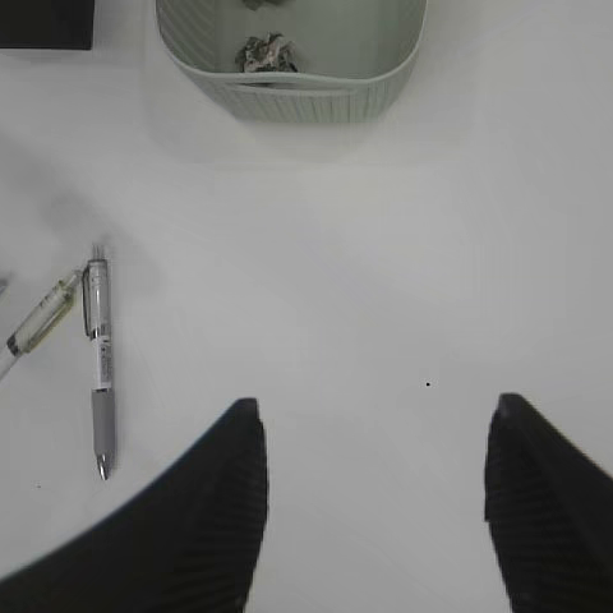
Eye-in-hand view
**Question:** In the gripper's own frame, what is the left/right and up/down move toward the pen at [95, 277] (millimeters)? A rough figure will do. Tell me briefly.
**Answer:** Move the gripper 177 mm left and 94 mm down.

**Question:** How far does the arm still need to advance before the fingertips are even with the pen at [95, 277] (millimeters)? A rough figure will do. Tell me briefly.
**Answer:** It's 280 mm.

